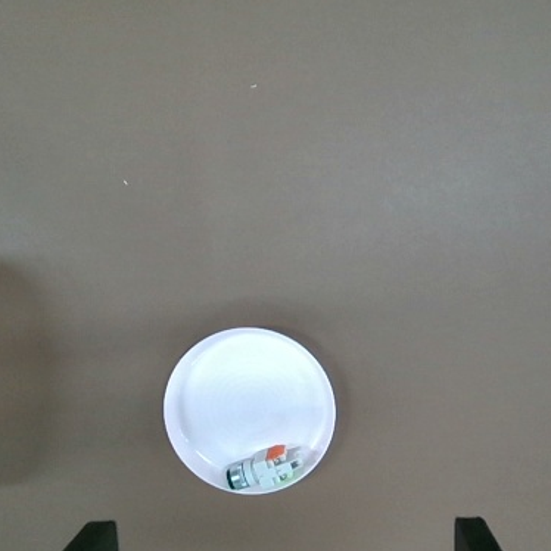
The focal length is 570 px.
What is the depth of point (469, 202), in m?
0.59
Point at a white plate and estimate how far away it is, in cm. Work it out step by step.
Location: (248, 391)
Endpoints: (164, 410), (335, 410)
Apparent size = 335 − 164 = 171 px
Physical size ≈ 18.2 cm
Depth = focal length × physical size / apparent size = 570 × 18.2 / 171 = 60.7 cm
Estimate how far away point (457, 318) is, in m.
0.61
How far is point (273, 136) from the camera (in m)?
0.59
